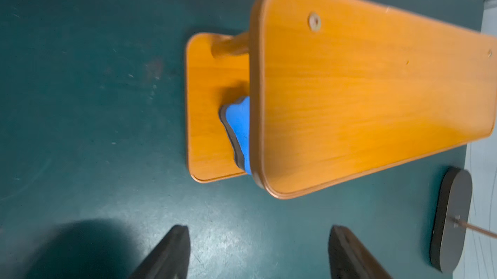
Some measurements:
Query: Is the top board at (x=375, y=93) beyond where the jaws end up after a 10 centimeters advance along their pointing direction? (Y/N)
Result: N
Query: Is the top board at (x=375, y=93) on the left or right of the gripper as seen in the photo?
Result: right
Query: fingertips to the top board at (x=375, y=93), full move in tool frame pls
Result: 7.0 centimeters right, 3.0 centimeters up and 7.0 centimeters forward
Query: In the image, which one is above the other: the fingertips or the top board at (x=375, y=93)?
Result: the top board at (x=375, y=93)
